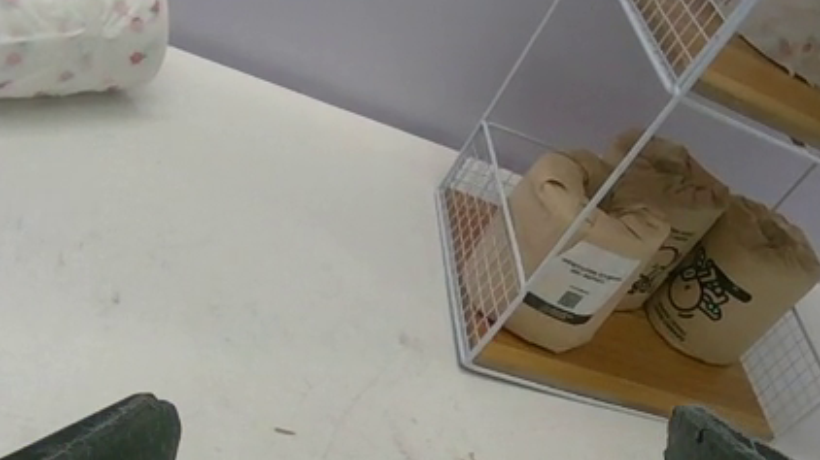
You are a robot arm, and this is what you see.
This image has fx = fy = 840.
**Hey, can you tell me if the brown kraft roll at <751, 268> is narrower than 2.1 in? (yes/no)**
no

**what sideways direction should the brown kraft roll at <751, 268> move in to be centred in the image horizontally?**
left

